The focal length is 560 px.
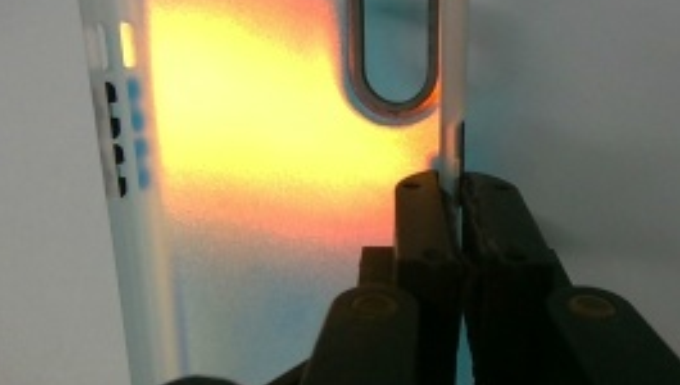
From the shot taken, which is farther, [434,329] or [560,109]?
[560,109]

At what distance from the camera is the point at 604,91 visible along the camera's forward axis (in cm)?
10.5

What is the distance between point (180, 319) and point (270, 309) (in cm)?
3.0

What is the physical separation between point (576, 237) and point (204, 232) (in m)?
0.09

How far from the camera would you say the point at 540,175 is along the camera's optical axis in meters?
0.11

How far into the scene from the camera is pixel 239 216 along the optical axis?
0.13 meters

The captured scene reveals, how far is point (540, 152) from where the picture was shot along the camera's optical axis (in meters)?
0.11

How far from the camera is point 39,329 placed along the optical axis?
17.9cm

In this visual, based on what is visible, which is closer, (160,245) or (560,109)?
(560,109)

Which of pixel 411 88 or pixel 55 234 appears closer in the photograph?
pixel 411 88

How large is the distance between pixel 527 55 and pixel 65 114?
12.2cm

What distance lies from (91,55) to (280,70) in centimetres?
6.0

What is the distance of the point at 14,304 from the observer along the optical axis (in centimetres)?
18.1

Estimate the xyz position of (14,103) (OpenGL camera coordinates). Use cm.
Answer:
(-8.9, 2.5, -16.5)

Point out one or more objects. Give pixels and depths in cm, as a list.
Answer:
- phone case (257, 157): 12.1 cm

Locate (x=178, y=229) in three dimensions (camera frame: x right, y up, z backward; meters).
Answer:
(-0.039, -0.009, -0.143)

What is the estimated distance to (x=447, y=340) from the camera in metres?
0.08

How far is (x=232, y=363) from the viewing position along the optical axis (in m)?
0.15
